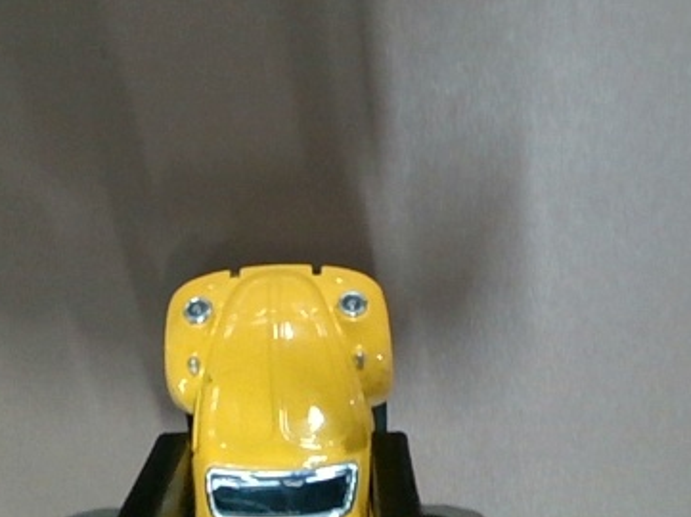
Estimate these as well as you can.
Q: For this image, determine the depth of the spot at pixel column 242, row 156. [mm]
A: 156
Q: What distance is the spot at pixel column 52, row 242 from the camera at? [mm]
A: 161
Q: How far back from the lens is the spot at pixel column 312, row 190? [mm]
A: 159
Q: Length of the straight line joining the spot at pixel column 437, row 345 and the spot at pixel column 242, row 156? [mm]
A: 62
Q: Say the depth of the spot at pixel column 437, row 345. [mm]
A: 172
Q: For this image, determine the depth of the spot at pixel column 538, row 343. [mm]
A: 171
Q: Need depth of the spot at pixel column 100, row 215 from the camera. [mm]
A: 160
